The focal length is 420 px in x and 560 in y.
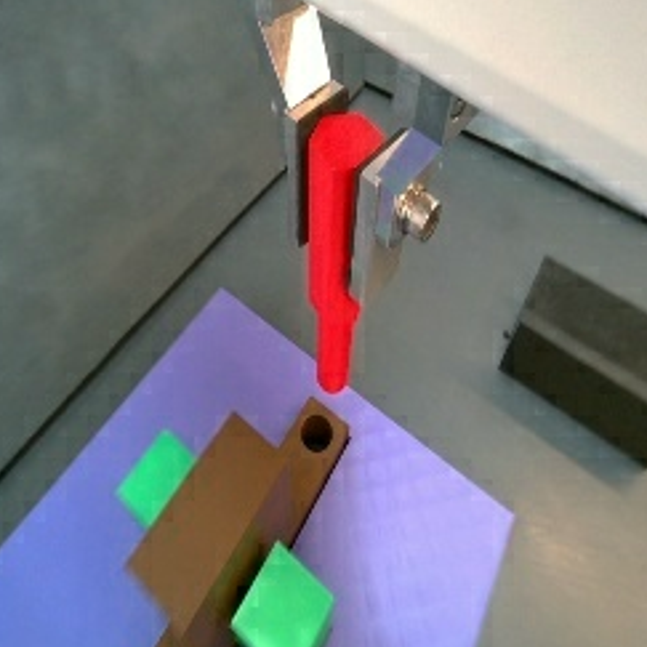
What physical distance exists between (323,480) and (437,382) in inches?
5.68

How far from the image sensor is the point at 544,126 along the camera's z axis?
63 mm

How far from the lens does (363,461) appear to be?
25.4 cm

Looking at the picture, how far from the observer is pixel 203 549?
0.15 metres

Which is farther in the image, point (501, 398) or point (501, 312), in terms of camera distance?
point (501, 312)

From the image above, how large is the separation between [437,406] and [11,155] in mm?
357

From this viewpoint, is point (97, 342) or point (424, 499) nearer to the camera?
point (424, 499)

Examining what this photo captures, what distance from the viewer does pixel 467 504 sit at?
244mm

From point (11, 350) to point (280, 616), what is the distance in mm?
263

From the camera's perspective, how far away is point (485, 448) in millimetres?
320

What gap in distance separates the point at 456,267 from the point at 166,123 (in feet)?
0.97

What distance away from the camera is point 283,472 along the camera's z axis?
17.0 cm

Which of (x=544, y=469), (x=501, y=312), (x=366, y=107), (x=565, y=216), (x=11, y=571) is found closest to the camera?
(x=11, y=571)

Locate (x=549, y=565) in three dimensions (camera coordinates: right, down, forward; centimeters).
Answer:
(15.3, 12.3, 28.0)

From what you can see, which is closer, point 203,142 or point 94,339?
point 94,339

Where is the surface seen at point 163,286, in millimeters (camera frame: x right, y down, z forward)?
(-145, -25, 374)

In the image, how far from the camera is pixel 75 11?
338 millimetres

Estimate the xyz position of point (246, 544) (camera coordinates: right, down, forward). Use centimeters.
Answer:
(-3.0, 6.5, 16.1)

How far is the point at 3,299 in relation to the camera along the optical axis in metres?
0.30

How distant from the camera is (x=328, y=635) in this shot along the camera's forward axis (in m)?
0.20

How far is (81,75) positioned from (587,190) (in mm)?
516

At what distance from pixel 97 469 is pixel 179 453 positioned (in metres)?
0.09

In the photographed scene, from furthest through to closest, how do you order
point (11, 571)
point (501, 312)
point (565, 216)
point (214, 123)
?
point (565, 216) → point (214, 123) → point (501, 312) → point (11, 571)
